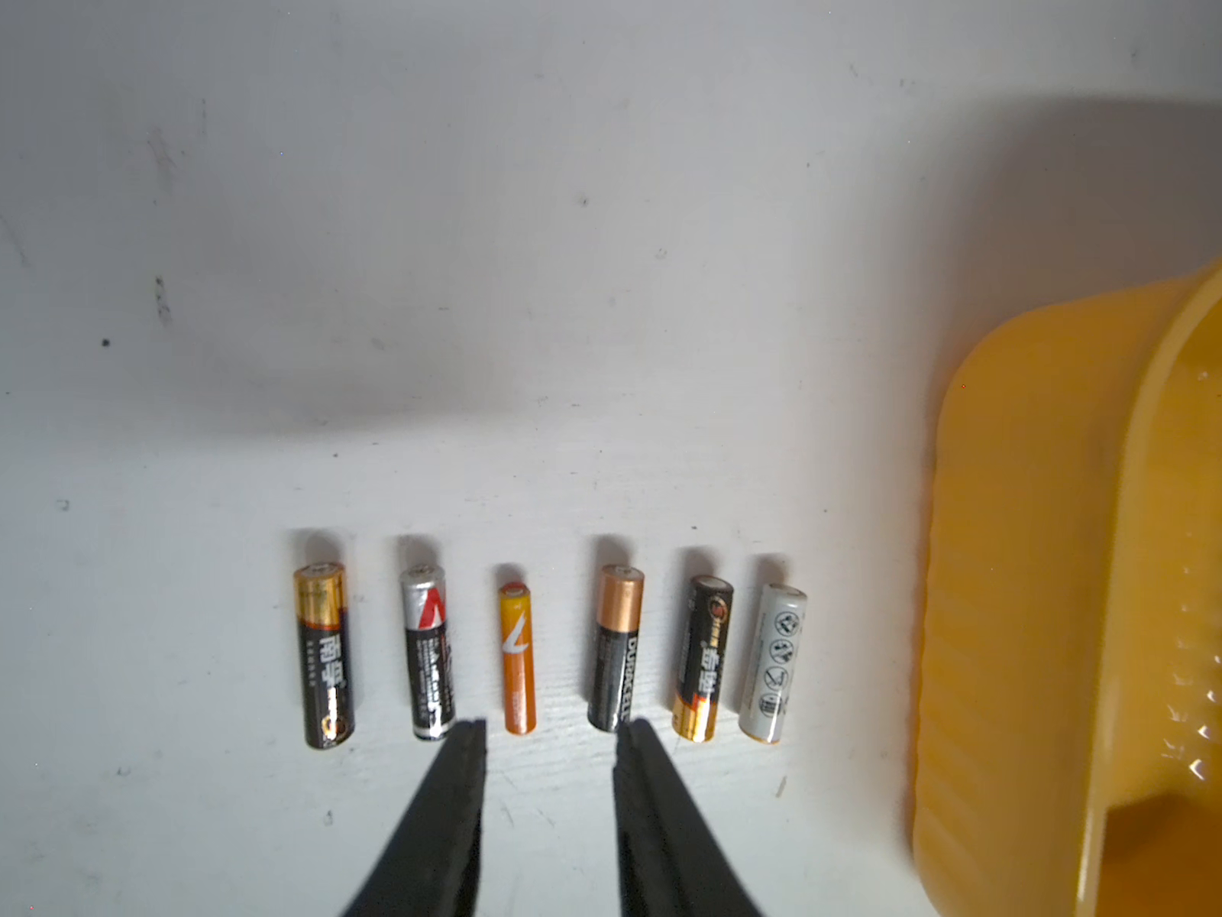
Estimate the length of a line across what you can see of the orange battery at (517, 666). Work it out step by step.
Physical size ≈ 4.6 cm
Opposite edges: (513, 580), (522, 736)
Apparent size = √((522 - 513)² + (736 - 580)²) = 156 px
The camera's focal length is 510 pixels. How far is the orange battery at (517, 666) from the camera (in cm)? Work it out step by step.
Distance = focal length · physical size / apparent size = 510 · 4.6 / 156 = 15.0 cm
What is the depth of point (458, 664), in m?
0.17
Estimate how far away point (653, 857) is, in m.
0.07
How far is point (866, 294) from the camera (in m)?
0.17
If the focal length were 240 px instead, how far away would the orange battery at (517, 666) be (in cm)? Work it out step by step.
Distance = focal length · physical size / apparent size = 240 · 4.6 / 156 = 7.1 cm
